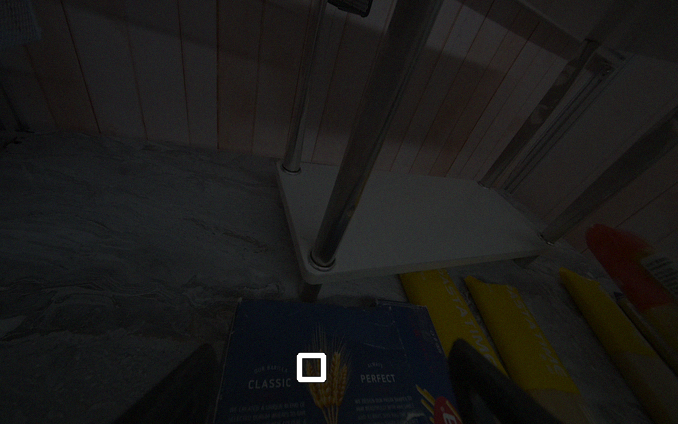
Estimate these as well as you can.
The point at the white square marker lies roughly 0.09 m from the fingertips.
